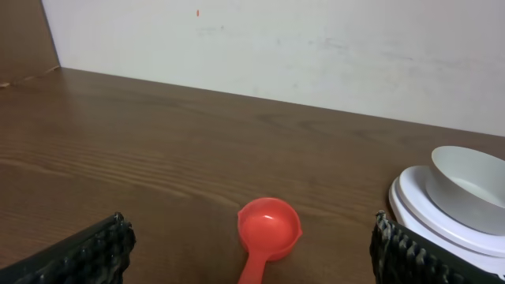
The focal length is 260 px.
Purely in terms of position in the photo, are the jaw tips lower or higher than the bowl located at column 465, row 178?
Lower
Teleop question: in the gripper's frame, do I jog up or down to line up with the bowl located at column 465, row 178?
Down
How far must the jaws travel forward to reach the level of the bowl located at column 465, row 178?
0.219 metres
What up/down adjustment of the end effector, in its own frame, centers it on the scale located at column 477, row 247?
0.146 metres down
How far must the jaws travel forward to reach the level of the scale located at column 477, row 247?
0.122 metres
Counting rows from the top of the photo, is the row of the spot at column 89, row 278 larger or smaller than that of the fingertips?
Larger
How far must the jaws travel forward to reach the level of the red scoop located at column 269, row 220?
0.159 metres
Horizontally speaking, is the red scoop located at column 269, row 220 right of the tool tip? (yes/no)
Yes
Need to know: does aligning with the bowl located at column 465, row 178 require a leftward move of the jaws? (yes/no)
No
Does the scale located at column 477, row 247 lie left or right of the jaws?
Right
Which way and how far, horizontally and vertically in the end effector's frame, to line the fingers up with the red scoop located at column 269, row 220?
0.018 metres right; 0.143 metres down
